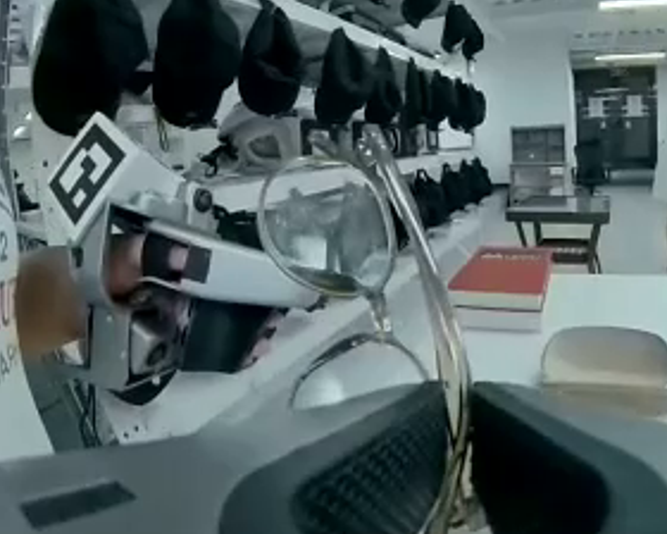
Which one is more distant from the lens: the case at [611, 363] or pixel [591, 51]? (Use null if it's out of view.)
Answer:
pixel [591, 51]
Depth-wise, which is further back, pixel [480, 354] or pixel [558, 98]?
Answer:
pixel [558, 98]
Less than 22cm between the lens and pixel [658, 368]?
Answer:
No
